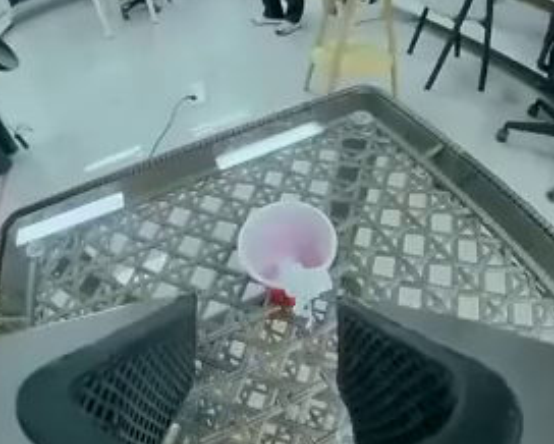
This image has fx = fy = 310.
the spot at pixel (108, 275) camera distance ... 33.3 centimetres
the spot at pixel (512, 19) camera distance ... 162.4 centimetres
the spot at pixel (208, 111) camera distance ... 163.1 centimetres
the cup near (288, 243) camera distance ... 27.1 centimetres
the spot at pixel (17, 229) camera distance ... 35.9 centimetres
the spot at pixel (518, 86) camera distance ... 149.2 centimetres
